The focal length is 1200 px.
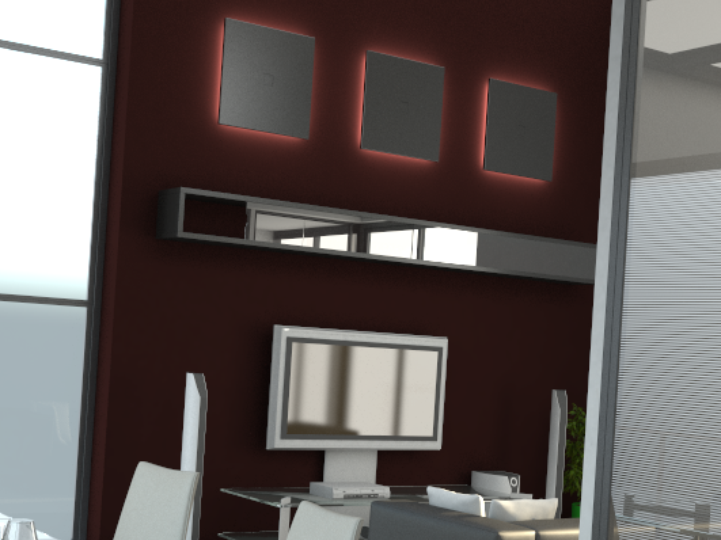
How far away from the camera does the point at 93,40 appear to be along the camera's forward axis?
7485mm

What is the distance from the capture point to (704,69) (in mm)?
3407

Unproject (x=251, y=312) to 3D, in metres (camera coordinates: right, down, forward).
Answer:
(-0.71, 0.28, 7.85)

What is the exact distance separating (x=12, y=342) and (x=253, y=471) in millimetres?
1785

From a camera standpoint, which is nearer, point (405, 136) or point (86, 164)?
point (86, 164)

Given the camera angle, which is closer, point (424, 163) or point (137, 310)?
point (137, 310)

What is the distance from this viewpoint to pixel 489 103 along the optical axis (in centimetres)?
899

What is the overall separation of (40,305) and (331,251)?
1.89 metres

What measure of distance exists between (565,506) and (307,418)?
2.68 metres

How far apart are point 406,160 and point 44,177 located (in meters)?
2.61

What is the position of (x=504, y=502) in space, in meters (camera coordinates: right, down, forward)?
(0.64, 1.04, 5.36)

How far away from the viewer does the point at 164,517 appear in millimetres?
3717

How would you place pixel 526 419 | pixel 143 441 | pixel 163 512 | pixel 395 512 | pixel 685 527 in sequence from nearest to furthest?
pixel 685 527 → pixel 163 512 → pixel 395 512 → pixel 143 441 → pixel 526 419

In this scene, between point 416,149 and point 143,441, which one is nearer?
point 143,441

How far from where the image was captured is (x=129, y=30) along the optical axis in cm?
743

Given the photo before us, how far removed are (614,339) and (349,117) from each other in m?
4.99

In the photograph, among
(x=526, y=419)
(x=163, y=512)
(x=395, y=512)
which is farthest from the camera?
(x=526, y=419)

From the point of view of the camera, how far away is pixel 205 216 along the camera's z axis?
7.67m

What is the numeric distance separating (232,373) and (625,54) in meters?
4.61

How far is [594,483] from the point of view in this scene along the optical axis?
3575mm

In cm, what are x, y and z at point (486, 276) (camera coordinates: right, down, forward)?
(94, 5, 902)

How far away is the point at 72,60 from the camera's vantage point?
7404 mm

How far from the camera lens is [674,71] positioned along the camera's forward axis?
11.5 ft
